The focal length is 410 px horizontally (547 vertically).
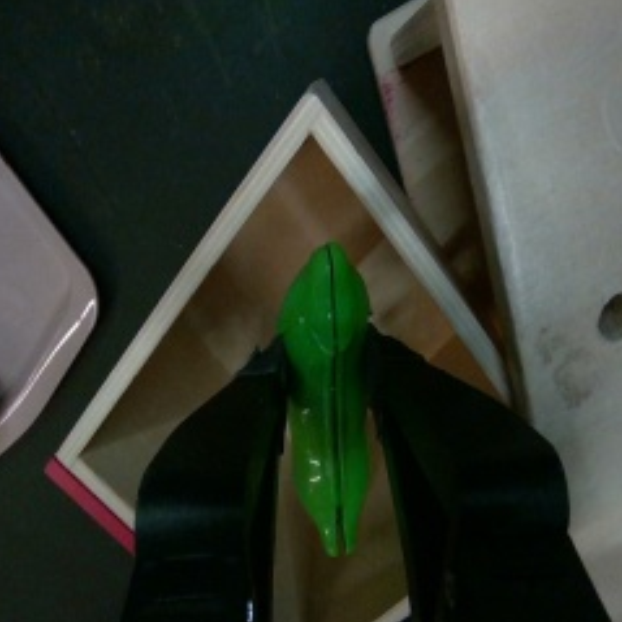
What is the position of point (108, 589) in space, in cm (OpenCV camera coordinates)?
(-12.5, 12.9, 24.8)

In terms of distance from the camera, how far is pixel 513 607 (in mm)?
64

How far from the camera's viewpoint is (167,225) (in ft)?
0.63

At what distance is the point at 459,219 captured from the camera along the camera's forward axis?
0.609ft

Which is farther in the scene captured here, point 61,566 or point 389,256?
point 61,566

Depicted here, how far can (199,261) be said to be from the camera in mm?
104

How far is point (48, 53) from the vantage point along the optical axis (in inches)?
6.97

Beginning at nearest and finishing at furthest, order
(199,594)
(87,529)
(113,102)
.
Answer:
1. (199,594)
2. (113,102)
3. (87,529)

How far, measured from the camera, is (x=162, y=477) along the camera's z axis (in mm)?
73

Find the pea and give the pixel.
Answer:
(324, 417)

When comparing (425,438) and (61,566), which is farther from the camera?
(61,566)

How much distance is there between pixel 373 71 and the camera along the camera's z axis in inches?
6.87

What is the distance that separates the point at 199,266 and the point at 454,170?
4.96 inches

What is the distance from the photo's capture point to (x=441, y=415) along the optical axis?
8.8cm

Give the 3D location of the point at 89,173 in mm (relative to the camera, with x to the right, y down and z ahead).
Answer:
(-104, -49, 189)

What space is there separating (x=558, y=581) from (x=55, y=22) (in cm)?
22.6

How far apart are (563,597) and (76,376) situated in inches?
8.73

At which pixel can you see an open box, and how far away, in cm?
[196,339], 20.1 cm

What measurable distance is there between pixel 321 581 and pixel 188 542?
12.8 cm
